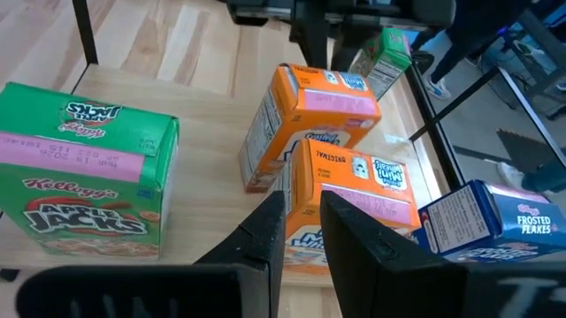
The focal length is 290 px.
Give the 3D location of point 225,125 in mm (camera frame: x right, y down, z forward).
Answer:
(-58, -34, 305)

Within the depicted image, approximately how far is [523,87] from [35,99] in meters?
3.928

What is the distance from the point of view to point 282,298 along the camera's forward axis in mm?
252

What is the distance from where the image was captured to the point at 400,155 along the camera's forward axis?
379 mm

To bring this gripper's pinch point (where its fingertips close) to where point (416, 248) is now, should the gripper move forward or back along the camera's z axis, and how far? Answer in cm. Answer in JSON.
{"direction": "back", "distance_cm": 4.5}

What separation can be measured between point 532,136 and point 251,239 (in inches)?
134.13

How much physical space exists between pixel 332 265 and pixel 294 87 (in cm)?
11.8

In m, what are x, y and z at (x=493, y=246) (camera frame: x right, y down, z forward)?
(0.144, 0.060, 0.193)

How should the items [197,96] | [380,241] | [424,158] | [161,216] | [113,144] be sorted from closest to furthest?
[380,241] → [113,144] → [161,216] → [197,96] → [424,158]

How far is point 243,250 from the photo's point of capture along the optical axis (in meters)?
0.063

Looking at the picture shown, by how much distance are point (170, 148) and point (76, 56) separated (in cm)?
31.0

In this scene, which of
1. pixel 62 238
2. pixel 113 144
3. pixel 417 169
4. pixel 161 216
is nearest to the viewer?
pixel 113 144

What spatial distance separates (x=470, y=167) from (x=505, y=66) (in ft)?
6.450

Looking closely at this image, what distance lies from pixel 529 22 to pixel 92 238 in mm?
4163

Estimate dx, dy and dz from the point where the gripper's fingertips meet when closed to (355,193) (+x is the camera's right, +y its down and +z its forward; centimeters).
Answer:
(2.9, 0.0, 4.3)

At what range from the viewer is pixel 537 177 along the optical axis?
218.3 cm

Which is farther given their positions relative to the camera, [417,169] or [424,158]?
[424,158]

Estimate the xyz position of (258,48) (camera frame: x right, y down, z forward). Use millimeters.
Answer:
(-37, -181, 475)

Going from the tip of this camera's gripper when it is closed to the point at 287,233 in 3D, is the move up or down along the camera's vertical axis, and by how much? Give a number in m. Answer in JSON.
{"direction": "down", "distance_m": 0.026}

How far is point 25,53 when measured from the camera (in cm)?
31.9

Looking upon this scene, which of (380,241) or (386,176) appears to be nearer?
(380,241)

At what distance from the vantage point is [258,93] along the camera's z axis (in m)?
0.414

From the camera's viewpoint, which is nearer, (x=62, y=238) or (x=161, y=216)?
(x=161, y=216)

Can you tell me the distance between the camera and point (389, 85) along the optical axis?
402mm

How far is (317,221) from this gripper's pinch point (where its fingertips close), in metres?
0.050

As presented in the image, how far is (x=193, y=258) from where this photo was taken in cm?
22.3

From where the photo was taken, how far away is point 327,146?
0.166m
